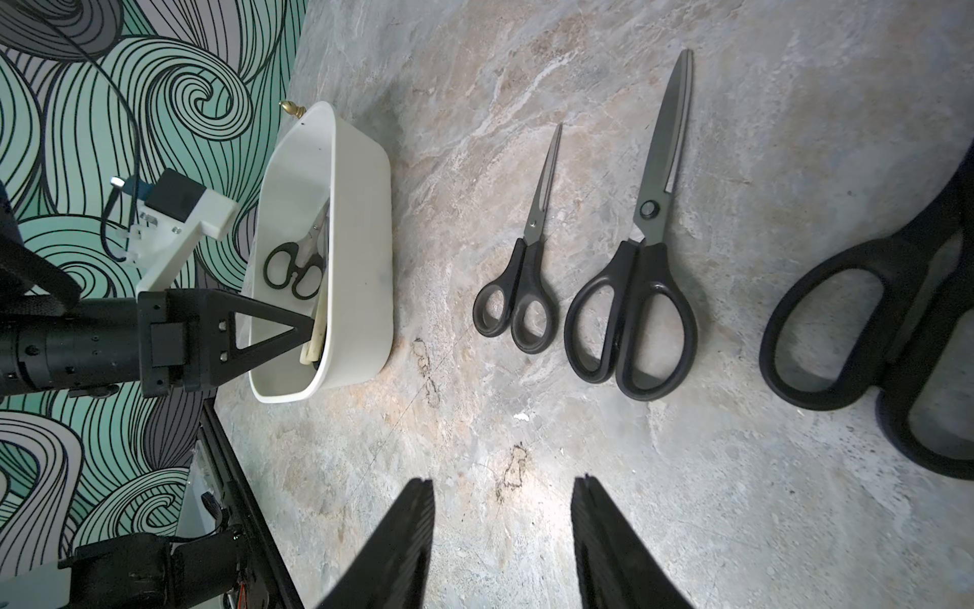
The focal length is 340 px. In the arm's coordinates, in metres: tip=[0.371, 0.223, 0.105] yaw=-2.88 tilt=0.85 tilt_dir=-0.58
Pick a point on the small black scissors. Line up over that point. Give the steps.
Small black scissors: at (519, 286)
Spot straight below the gripper: (619, 428)
Gap right in the image ≈ -0.058 m
Gap up in the image ≈ 0.074 m
Image right, in the arm's axes = (cos(yaw), sin(yaw)) = (cos(-2.88), sin(-2.88)) = (-0.966, -0.259)
Image up, in the arm's axes = (-sin(yaw), cos(yaw)) = (0.259, -0.966)
Move = gap right × image right + gap up × image up = -0.058 × (-0.966, -0.259) + 0.074 × (0.259, -0.966) = (0.075, -0.056) m
Target = tip + move = (0.371, 0.223) + (0.075, -0.056) = (0.446, 0.167) m
Distance to move = √(0.075² + (-0.056)²) = 0.094 m
Lined up already (within 0.02 m)? 0.094 ≥ 0.02, so no
